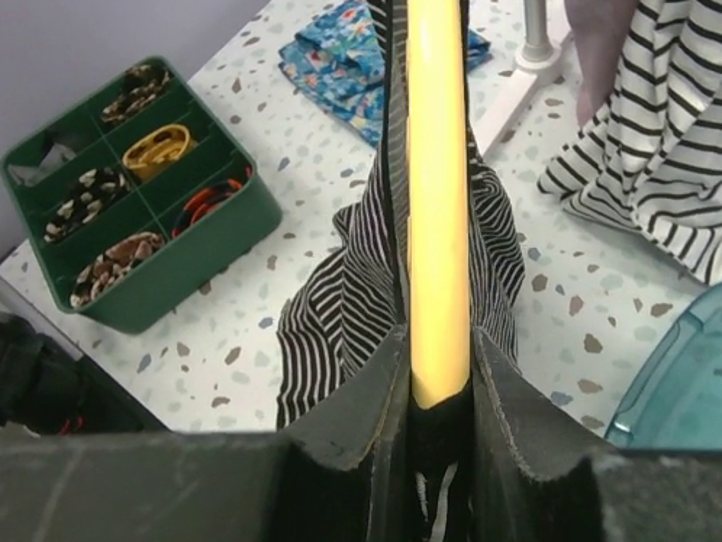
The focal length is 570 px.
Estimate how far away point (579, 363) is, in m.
0.501
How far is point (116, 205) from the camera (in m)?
0.619
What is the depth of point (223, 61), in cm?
82.9
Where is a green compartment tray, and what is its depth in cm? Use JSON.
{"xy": [192, 257], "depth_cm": 58.7}
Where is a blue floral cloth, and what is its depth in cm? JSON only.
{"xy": [334, 60], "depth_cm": 73.9}
